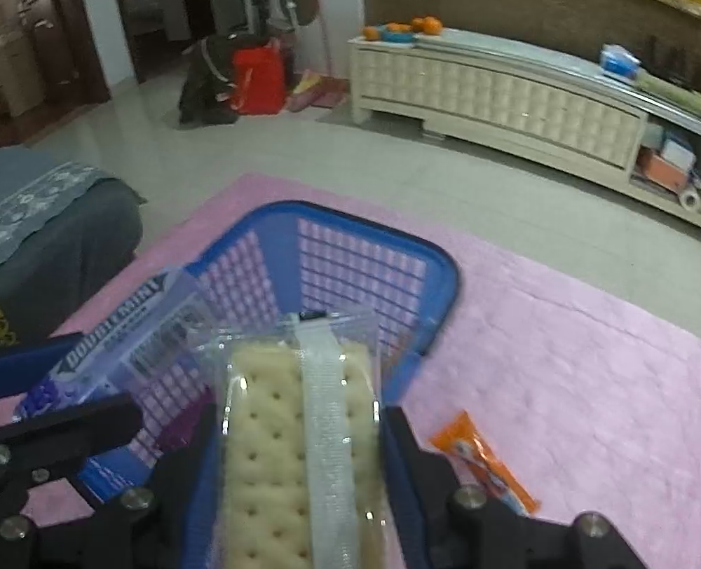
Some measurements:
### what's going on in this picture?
a gripper is holding a clear-wrapped cracker over a blue plastic basket on a pink surface, with a living room behind it.

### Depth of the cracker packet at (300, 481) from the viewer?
approx. 10cm

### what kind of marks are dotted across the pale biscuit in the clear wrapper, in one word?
holes

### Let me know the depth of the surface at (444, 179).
approx. 133cm

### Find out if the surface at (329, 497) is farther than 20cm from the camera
no

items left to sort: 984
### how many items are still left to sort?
984 items

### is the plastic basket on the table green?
no, it's blue

